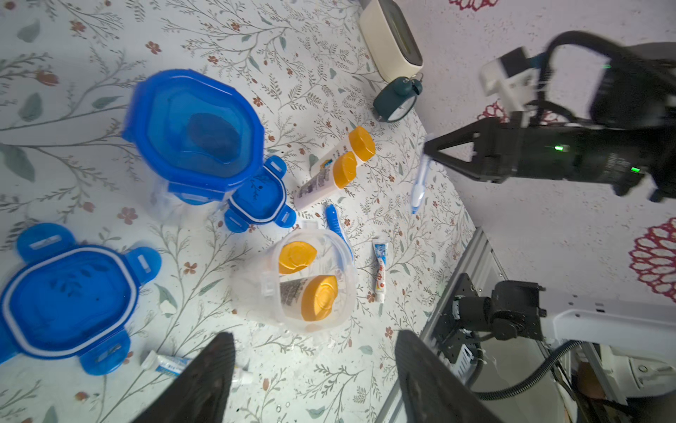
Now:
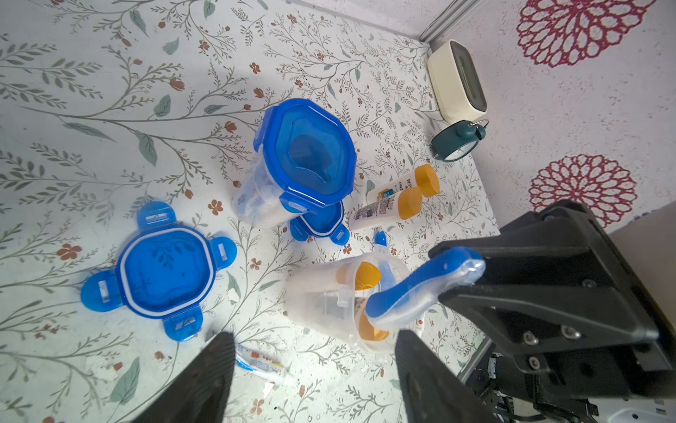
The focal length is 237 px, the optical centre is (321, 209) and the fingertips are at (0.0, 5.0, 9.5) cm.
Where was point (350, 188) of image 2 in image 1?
[261, 165]
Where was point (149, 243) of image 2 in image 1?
[42, 274]
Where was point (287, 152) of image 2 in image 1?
[166, 136]
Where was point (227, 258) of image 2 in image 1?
[152, 270]
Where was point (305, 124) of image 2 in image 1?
[191, 100]
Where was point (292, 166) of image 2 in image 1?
[176, 152]
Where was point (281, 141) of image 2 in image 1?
[155, 125]
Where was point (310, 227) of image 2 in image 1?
[250, 216]
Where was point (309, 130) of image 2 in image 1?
[200, 107]
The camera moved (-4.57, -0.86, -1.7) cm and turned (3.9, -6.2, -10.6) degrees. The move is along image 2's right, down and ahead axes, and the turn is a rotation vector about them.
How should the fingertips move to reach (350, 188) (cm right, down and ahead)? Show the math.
Same point in image 1: (261, 165)
Lens distortion: small
With the camera's turn undone = (261, 165) rotated by (-3.9, 6.2, 10.6) degrees = (295, 175)
Disparity in x = 295 - 350 = -55 px
Pixels from centre = 295 - 321 = -26 px
Depth = (focal length * move right - pixels from centre * move ahead) / disparity = (237 * (-4.57) - (-26) * (-1.7)) / (-55) = (-1083.09 - 44.2) / (-55) = -1127.29 / (-55) = 20.5 cm
Right of the camera = (x - centre x) * depth / focal length = (350 - 321) * 20.5 / 237 = 2.5 cm
Down from the camera = (y - centre y) * depth / focal length = (188 - 209) * 20.5 / 237 = -1.8 cm
From the fingertips = (right, down, depth) - fingertips = (2.5, -1.8, 20.5) - (0.0, 5.0, 9.5) = (2.5, -6.8, 11.0) cm
Between the fingers? no
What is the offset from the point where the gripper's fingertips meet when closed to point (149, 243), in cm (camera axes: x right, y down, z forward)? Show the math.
Same point in image 1: (42, 274)
Lens distortion: small
With the camera's turn undone = (42, 274) rotated by (-3.9, 6.2, 10.6) degrees = (86, 238)
Disparity in x = 86 - 149 = -63 px
Pixels from centre = 86 - 321 = -235 px
Depth = (focal length * move right - pixels from centre * move ahead) / disparity = (237 * (-4.57) - (-235) * (-1.7)) / (-63) = (-1083.09 - 399.5) / (-63) = -1482.59 / (-63) = 23.5 cm
Right of the camera ~ -17.0 cm
Down from the camera ~ 3.2 cm
From the fingertips = (right, down, depth) - fingertips = (-17.0, 3.2, 23.5) - (0.0, 5.0, 9.5) = (-17.0, -1.8, 14.0) cm
Between the fingers? no
